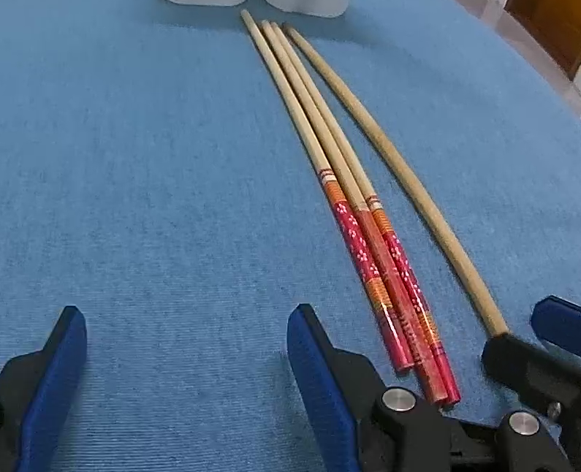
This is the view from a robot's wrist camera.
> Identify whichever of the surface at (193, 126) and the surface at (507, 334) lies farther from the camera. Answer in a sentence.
When the surface at (193, 126) and the surface at (507, 334) are compared by camera distance, the farther is the surface at (193, 126).
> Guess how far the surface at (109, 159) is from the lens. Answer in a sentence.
The distance between the lens and the surface at (109, 159) is 6.4 inches.
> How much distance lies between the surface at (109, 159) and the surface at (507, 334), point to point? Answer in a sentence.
The segment joining the surface at (109, 159) and the surface at (507, 334) has a length of 6.5 inches.
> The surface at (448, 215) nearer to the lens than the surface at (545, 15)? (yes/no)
Yes
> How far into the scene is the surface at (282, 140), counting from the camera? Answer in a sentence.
The camera is separated from the surface at (282, 140) by 7.8 inches.
